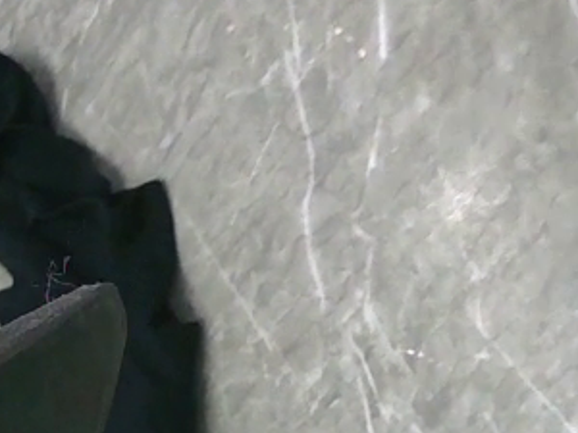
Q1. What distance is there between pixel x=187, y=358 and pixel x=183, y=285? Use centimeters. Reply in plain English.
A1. The vector from pixel x=187, y=358 to pixel x=183, y=285 has a length of 3.5 centimeters.

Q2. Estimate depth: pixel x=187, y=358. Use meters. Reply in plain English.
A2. Pixel x=187, y=358 appears at a camera distance of 0.382 meters.

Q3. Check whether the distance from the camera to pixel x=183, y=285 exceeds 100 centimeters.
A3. no

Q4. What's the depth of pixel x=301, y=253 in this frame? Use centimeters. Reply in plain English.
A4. In this image, the depth of pixel x=301, y=253 is roughly 35.4 centimeters.

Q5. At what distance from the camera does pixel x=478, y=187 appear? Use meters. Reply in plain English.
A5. The range from the camera to pixel x=478, y=187 is 0.302 meters.

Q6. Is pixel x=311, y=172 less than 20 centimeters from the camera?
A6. no

